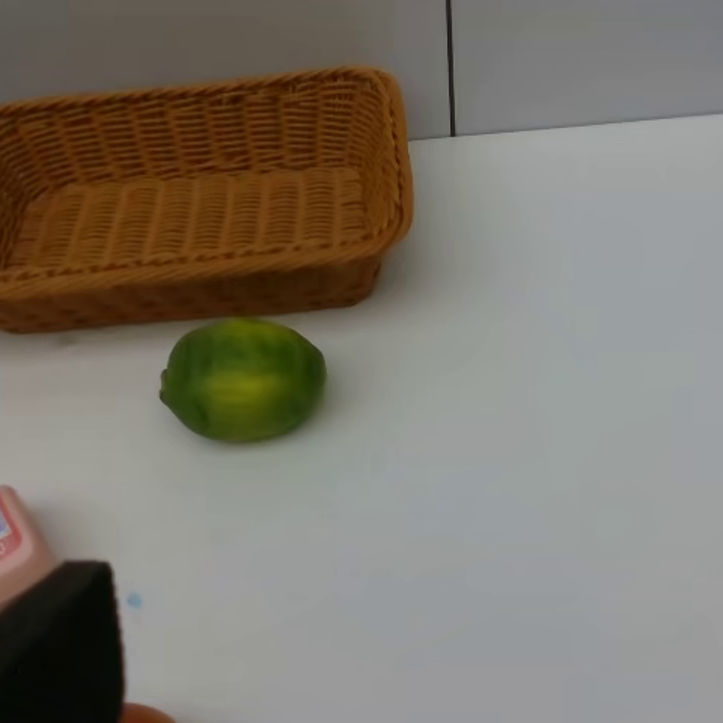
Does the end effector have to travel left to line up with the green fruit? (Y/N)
Y.
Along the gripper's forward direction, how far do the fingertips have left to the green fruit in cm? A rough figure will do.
32 cm.
